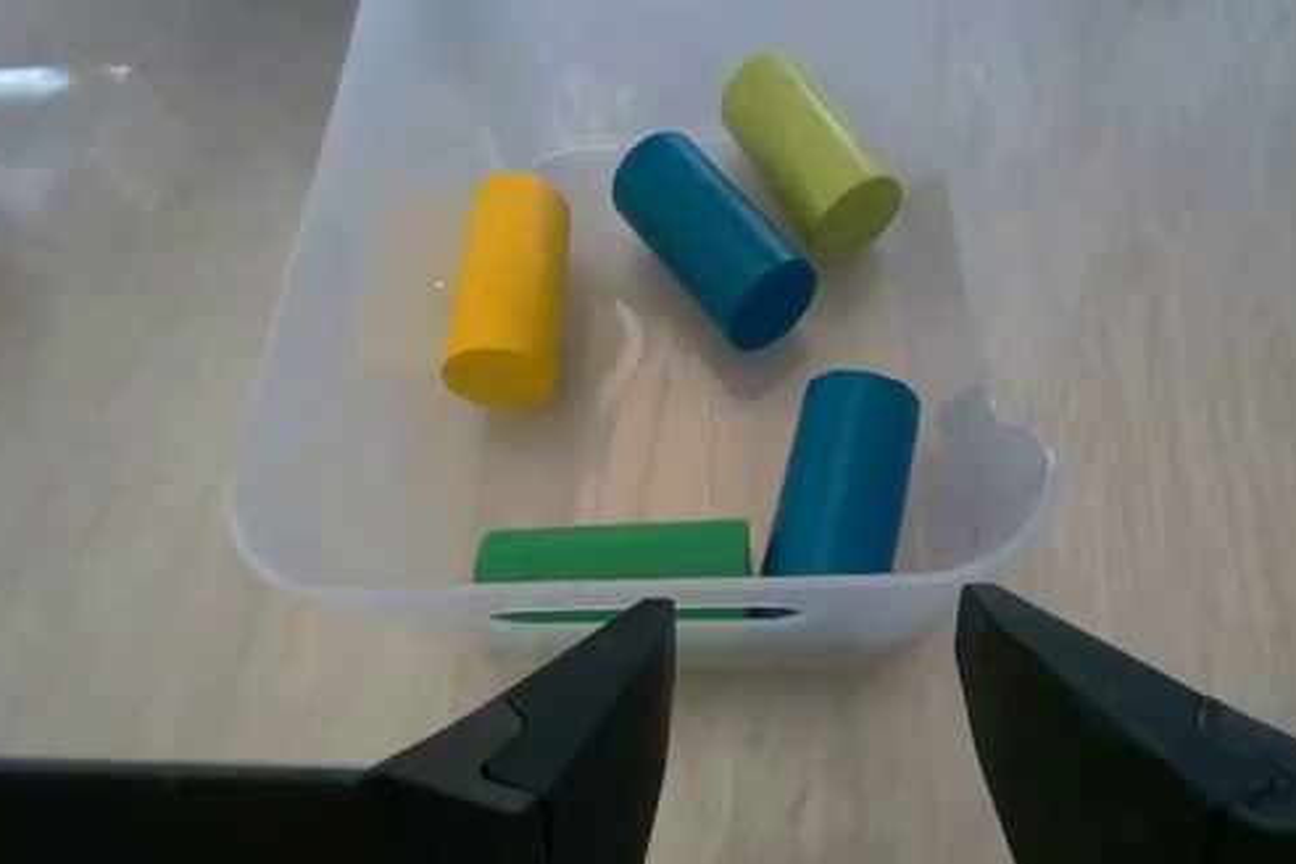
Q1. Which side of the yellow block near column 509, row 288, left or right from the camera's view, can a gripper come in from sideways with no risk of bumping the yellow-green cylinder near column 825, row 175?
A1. Left

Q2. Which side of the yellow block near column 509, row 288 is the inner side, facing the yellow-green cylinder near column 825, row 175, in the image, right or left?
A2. Right

